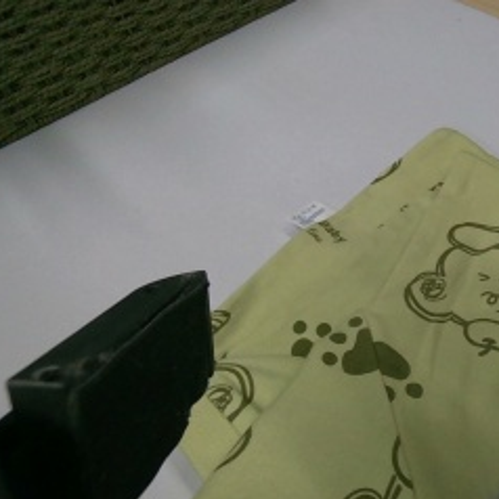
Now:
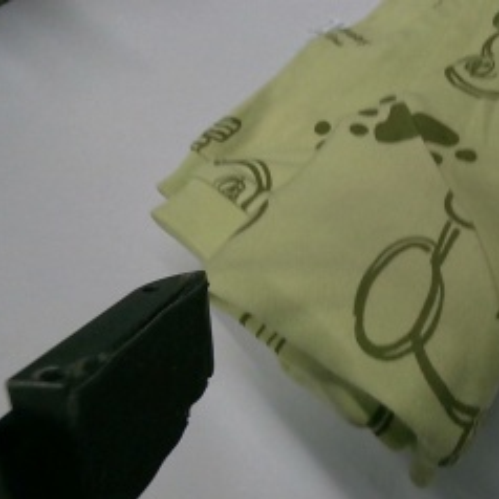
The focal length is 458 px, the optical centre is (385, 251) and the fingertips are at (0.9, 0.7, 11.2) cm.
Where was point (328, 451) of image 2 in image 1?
out of view
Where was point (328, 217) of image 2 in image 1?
[300, 456]
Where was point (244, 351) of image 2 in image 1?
out of view
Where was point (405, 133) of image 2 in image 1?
[367, 363]
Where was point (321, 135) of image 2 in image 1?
[298, 334]
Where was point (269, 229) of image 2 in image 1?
[251, 463]
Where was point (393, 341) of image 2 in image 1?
out of view
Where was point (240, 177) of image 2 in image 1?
[228, 387]
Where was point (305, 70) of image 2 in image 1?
[288, 263]
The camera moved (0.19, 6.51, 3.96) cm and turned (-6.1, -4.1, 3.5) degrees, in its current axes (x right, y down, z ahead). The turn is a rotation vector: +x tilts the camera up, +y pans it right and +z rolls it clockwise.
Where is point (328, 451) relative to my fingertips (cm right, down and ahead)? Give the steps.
Same point in image 1: out of view, so can't triangulate
Estimated depth ≈ 14.0 cm
Right of the camera = (x - centre x) × depth / focal length = (328 - 385) × 14.0 / 458 = -1.7 cm
Down from the camera = (y - centre y) × depth / focal length = (451 - 251) × 14.0 / 458 = 6.1 cm
Offset = (right, down, depth) - fingertips = (-1.7, 6.1, 14.0) - (0.9, 0.7, 11.2) = (-2.6, 5.4, 2.8) cm
Between the fingers? no
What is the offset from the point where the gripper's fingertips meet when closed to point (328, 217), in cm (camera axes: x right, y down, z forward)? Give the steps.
Same point in image 1: (300, 456)
Lens distortion: small
Corrected for the turn = (300, 456) rotated by (6.1, 4.1, -3.5) degrees = (347, 402)
Parallax in y = 402 - 217 = 185 px
Pixels from centre = 402 - 251 = 151 px
Depth = (focal length × move down - pixels from centre × move ahead) / parallax = (458 × 6.51 - 151 × 3.96) / 185 = (2981.58 - 597.96) / 185 = 2383.62 / 185 = 12.9 cm
Right of the camera = (x - centre x) × depth / focal length = (328 - 385) × 12.9 / 458 = -1.6 cm
Down from the camera = (y - centre y) × depth / focal length = (217 - 251) × 12.9 / 458 = -1.0 cm
Offset = (right, down, depth) - fingertips = (-1.6, -1.0, 12.9) - (0.9, 0.7, 11.2) = (-2.5, -1.7, 1.7) cm
Between the fingers? no
